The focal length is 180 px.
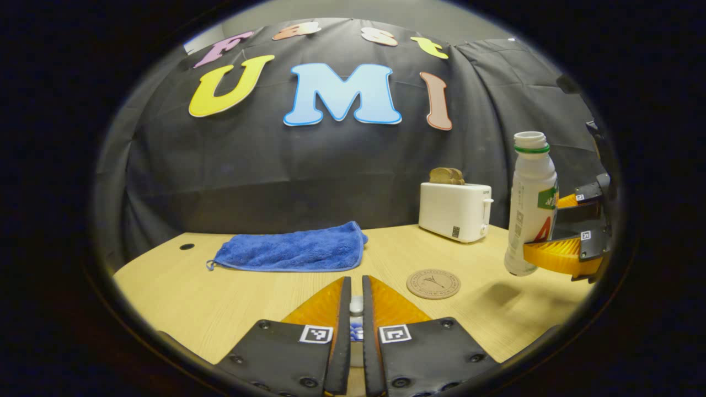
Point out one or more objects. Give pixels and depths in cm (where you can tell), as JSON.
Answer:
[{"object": "pale wooden table", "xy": [220, 298]}, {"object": "lid knob", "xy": [357, 304], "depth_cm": 9.5}]

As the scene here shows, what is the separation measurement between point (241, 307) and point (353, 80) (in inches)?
32.28

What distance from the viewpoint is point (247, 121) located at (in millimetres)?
471

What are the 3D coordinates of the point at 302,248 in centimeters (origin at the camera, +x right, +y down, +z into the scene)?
(-12.6, 12.1, 38.5)

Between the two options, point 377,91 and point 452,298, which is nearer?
point 452,298

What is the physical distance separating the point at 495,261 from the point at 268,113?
83.5 centimetres

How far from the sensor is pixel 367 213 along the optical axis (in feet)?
2.06

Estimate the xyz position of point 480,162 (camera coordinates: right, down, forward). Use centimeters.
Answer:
(61.1, -22.4, 70.5)

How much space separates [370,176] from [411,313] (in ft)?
1.81

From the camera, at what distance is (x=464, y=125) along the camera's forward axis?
681 mm

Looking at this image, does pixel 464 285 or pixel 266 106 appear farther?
pixel 266 106

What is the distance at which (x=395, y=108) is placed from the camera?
0.59 metres

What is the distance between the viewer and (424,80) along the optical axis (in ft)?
1.97

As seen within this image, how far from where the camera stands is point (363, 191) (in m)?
0.61

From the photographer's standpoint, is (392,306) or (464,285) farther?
(464,285)

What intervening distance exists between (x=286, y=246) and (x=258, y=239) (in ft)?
0.35

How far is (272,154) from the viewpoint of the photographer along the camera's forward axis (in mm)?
517

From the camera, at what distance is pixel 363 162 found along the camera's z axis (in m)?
0.59
